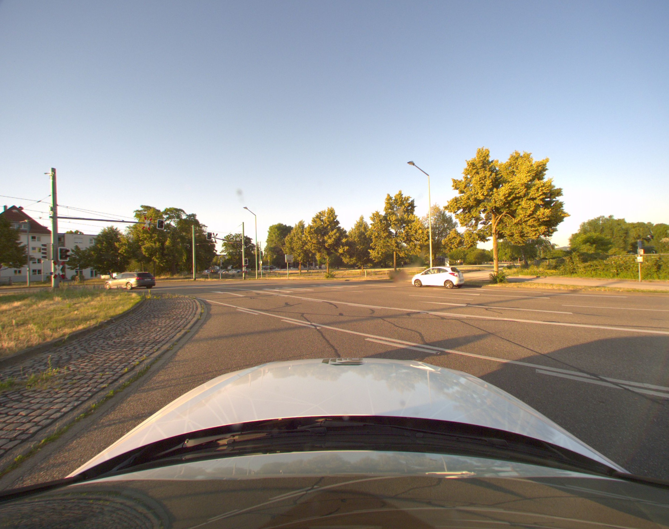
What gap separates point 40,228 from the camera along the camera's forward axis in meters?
62.7

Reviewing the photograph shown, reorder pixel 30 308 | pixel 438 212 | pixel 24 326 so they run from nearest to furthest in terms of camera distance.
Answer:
1. pixel 24 326
2. pixel 30 308
3. pixel 438 212

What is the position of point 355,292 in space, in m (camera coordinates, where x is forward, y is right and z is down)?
(15.05, 1.00, 1.72)

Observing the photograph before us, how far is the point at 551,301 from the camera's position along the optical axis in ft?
34.0

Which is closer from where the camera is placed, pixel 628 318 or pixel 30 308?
pixel 628 318

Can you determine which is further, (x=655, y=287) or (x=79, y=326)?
(x=655, y=287)

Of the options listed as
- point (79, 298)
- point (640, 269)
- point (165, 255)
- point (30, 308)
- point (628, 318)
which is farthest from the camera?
point (165, 255)

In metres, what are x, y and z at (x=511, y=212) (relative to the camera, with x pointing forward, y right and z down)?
(17.94, 12.38, -3.56)

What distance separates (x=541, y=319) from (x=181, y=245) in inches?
2023

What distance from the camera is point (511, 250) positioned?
46298mm

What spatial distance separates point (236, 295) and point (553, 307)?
1449 cm

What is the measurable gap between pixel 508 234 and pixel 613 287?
6079 mm

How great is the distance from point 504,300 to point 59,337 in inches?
556

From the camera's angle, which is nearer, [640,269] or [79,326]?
[79,326]

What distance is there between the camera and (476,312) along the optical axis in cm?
802

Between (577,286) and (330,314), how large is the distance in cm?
1727

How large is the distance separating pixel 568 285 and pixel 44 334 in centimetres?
2374

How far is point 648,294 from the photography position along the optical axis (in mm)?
12188

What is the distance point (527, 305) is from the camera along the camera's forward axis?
30.5ft

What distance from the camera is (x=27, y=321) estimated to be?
6635mm

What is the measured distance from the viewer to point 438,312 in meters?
8.06

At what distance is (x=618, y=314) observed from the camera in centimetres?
756

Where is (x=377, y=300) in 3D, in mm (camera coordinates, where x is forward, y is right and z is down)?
(11180, 1721, 1660)
